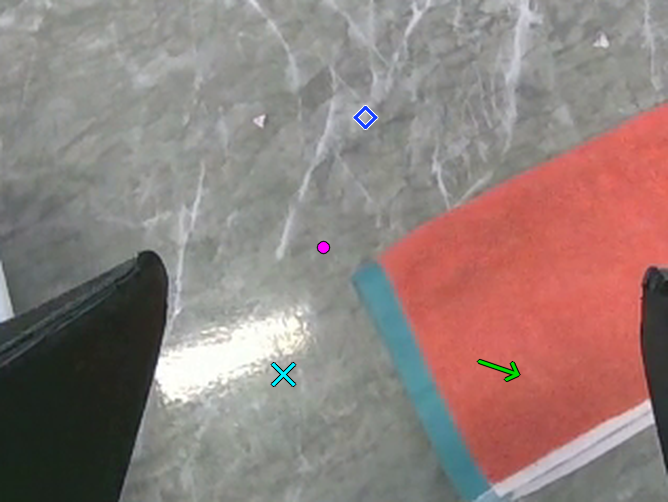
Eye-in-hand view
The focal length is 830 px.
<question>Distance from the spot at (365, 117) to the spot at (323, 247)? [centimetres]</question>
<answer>6.7</answer>
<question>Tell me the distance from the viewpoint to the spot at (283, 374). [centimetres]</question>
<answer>38.0</answer>
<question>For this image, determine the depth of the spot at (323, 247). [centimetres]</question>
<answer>38.9</answer>
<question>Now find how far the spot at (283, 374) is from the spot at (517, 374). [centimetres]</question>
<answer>10.6</answer>
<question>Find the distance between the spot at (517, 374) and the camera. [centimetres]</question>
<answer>37.5</answer>
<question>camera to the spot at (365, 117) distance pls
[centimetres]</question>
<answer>40.0</answer>
